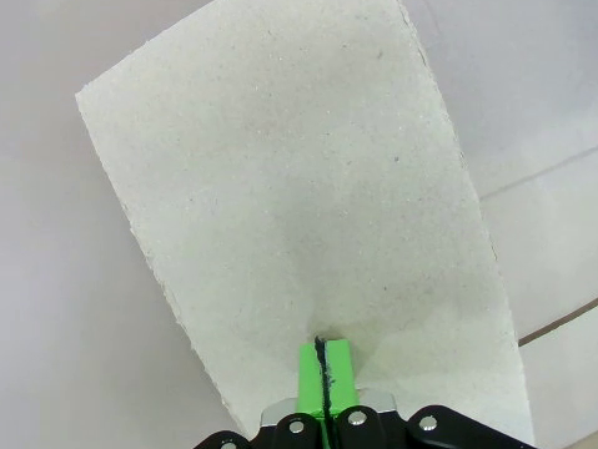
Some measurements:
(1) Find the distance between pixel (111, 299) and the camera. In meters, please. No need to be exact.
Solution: 0.26
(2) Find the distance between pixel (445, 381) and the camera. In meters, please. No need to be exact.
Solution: 0.15
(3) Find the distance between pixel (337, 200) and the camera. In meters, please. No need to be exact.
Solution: 0.14
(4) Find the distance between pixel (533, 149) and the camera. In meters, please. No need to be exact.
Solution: 0.22
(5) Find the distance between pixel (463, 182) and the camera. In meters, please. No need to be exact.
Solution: 0.13
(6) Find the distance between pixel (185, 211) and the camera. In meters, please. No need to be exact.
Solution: 0.15
